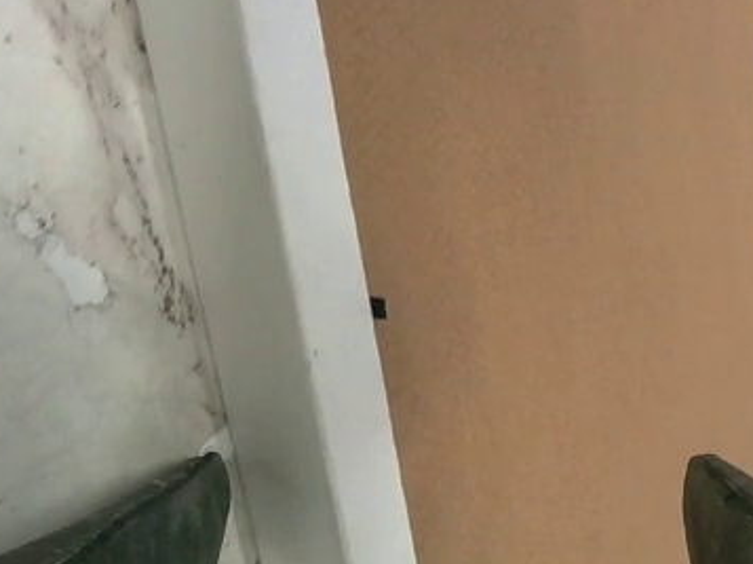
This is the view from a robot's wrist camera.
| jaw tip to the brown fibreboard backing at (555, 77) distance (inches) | 4.9 |
